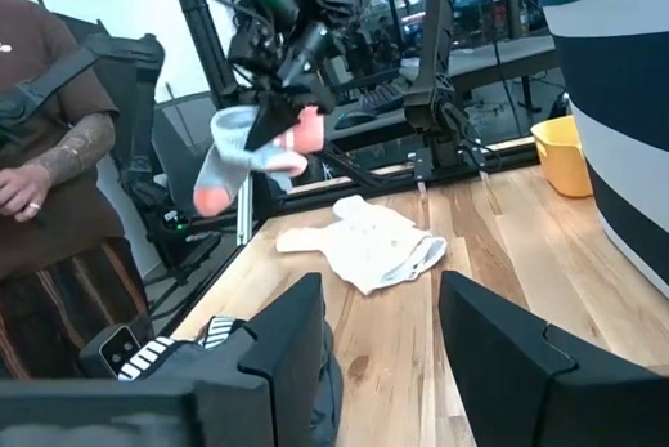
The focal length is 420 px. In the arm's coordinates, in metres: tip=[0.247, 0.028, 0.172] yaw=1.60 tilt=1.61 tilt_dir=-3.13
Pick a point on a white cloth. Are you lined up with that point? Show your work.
White cloth: pixel (371, 246)
Where the gripper would land if it went straight down: below the image
Gap right in the image: about -0.022 m
Gap up in the image: about 0.389 m
Image right, in the arm's axes = (cos(yaw), sin(yaw)) = (cos(1.60), sin(1.60)) = (-0.029, 1.000)
Image up, in the arm's axes = (-sin(yaw), cos(yaw)) = (-1.000, -0.029)
Move = gap right * image right + gap up * image up = -0.022 * (-0.029, 1.000) + 0.389 * (-1.000, -0.029) = (-0.388, -0.033) m
New position = tip + move = (0.247, 0.028) + (-0.388, -0.033) = (-0.141, -0.005) m
Distance to move = sqrt((-0.388)^2 + (-0.033)^2) = 0.389 m
Lined up (within 0.02 m)? 0.389 >= 0.02, so no
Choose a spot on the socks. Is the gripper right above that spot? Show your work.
Socks: pixel (239, 153)
Where the gripper would land if it went straight down: below the image
Gap right in the image: about -0.143 m
Gap up in the image: about 0.400 m
Image right, in the arm's axes = (cos(yaw), sin(yaw)) = (cos(1.60), sin(1.60)) = (-0.029, 1.000)
Image up, in the arm's axes = (-sin(yaw), cos(yaw)) = (-1.000, -0.029)
Move = gap right * image right + gap up * image up = -0.143 * (-0.029, 1.000) + 0.400 * (-1.000, -0.029) = (-0.396, -0.155) m
New position = tip + move = (0.247, 0.028) + (-0.396, -0.155) = (-0.149, -0.127) m
Distance to move = sqrt((-0.396)^2 + (-0.155)^2) = 0.425 m
Lined up (within 0.02 m)? 0.425 >= 0.02, so no
